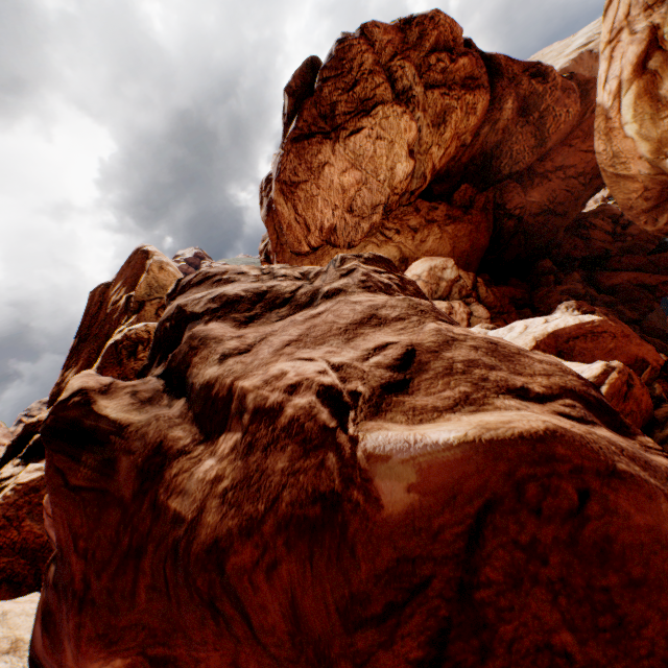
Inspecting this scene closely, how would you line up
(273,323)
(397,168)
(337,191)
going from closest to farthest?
(273,323) < (397,168) < (337,191)

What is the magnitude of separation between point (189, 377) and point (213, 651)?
5641 millimetres

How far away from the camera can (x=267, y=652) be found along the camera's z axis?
18.3 feet

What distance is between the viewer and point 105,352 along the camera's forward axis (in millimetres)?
20797

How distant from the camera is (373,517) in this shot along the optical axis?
482cm

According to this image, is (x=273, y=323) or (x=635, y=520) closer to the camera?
(x=635, y=520)

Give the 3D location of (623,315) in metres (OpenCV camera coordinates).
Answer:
(27.97, -1.76, 32.25)

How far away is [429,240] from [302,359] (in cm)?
3036

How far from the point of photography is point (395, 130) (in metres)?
25.4

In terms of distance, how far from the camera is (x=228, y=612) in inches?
222

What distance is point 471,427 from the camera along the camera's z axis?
16.3ft

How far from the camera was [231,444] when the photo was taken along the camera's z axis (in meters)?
6.73

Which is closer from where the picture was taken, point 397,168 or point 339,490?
point 339,490

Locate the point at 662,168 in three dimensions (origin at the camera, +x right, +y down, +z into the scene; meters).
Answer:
(15.24, -7.68, 15.51)

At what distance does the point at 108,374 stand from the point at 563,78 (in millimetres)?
42513

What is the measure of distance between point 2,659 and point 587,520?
15310 mm

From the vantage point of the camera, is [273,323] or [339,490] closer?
[339,490]

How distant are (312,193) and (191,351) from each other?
23635mm

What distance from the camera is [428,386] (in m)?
6.39

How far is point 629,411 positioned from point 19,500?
79.6 feet

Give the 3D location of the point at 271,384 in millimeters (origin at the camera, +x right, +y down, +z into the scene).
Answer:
(-1262, 1029, 6789)

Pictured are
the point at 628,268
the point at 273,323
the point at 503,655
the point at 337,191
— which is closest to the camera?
the point at 503,655

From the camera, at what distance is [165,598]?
6.75 metres
